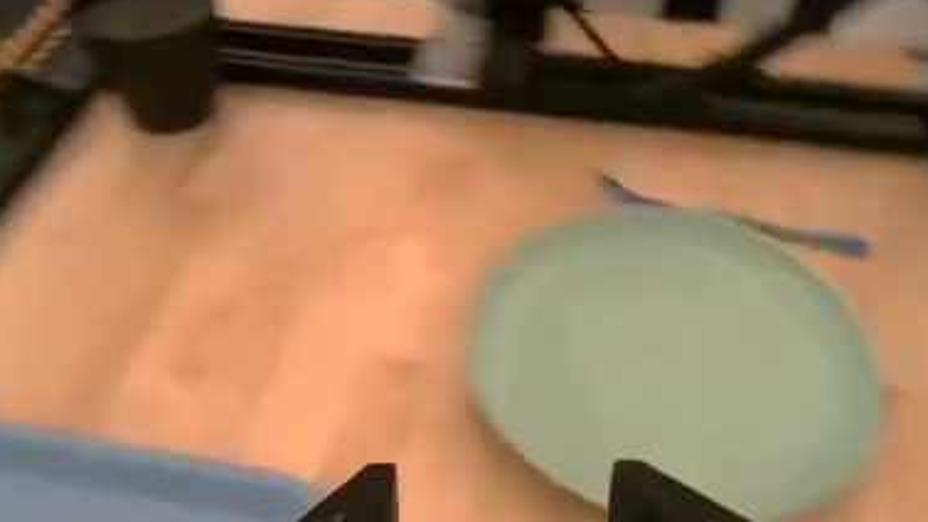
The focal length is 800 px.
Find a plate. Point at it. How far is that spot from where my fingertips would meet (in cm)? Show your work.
Where the fingertips would meet: pixel (506, 503), depth ≈ 11.0 cm
Plate: pixel (668, 345), depth ≈ 51.8 cm
Forward = object depth − fingertip depth = 51.8 − 11.0 = 40.8 cm
Right of the fingertips ≈ 14.3 cm
Down from the fingertips ≈ -3.0 cm
Total distance = √(forward² + right² + down²) = √(40.8² + 14.3² + (-3.0)²) = 43.3 cm
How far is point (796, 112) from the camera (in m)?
0.646
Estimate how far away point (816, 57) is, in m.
0.703
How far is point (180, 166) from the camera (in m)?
0.640
